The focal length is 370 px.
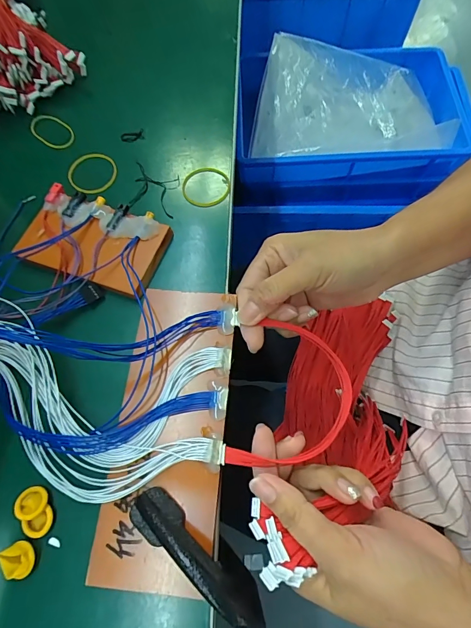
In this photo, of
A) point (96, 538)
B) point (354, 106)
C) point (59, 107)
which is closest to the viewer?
point (96, 538)

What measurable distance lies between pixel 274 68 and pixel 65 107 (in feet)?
1.465

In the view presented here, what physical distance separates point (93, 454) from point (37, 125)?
354 mm

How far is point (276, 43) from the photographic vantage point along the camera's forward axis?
0.712 meters

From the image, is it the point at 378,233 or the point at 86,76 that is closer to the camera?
the point at 378,233

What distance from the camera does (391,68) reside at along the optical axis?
0.746m

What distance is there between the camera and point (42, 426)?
9.87 inches

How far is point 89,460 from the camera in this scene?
0.245 metres

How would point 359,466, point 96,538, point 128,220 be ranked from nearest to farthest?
point 96,538 < point 359,466 < point 128,220

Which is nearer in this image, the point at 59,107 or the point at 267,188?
the point at 59,107

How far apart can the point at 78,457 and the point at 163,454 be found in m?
0.057

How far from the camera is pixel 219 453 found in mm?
241

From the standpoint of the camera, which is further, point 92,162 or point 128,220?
point 92,162

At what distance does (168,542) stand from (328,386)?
0.763ft

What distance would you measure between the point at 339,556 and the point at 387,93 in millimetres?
842

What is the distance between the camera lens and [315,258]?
25.9 cm

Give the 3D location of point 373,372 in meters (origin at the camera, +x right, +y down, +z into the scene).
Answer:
(0.155, 0.066, 0.414)

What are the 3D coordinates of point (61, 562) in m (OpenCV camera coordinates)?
(-0.111, 0.158, 0.234)

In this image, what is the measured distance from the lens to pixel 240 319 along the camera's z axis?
0.897ft

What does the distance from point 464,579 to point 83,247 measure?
0.350 meters

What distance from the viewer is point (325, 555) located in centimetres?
20.3

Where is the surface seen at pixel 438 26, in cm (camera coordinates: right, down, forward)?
(83.3, -118.3, 151.4)

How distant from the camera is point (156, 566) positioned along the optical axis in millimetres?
223
